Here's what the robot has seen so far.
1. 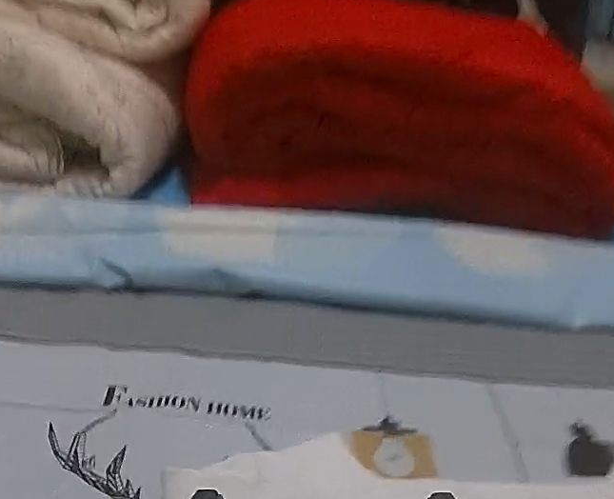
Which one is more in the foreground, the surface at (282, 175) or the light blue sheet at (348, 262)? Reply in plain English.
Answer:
The light blue sheet at (348, 262) is closer.
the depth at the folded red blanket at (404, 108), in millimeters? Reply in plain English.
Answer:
The camera is 791 millimetres from the folded red blanket at (404, 108).
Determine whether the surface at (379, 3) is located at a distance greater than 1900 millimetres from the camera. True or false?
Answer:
False
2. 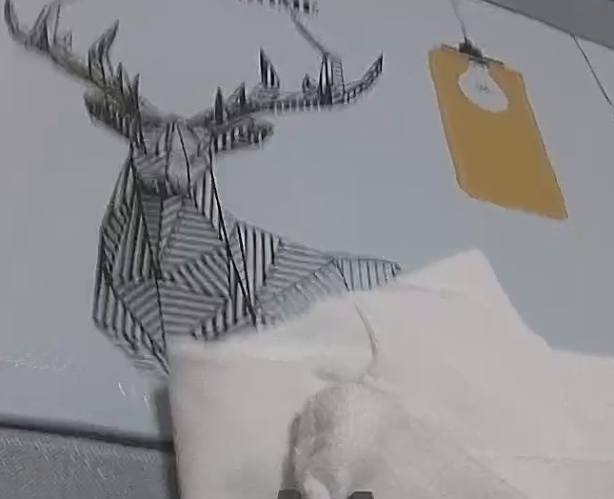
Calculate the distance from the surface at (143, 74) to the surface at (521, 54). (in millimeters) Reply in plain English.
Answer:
approx 237 millimetres
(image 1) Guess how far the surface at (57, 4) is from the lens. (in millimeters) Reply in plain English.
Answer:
Estimated at 775 millimetres.
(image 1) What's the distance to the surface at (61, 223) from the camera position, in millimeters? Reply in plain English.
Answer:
The depth is 726 millimetres.
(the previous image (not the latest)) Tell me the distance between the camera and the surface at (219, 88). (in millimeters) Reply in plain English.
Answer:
Maybe 779 millimetres.
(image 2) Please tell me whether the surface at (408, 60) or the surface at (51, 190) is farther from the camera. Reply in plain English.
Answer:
The surface at (408, 60) is the farther one.
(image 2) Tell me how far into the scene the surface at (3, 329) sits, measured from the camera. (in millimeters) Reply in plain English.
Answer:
Maybe 213 millimetres.
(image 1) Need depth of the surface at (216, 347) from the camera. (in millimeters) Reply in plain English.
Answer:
About 597 millimetres from the camera.
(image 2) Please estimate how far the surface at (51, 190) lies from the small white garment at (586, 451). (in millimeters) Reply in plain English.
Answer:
Roughly 215 millimetres in a straight line.
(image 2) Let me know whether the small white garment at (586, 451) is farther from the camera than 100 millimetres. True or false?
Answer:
True
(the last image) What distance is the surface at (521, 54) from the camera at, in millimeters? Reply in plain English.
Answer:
Depth: 418 millimetres.
